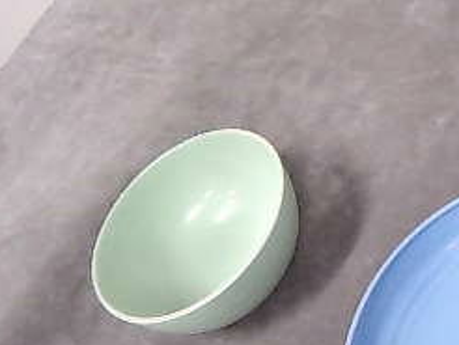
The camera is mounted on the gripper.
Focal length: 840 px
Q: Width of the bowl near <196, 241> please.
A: Probably around 0.133m.
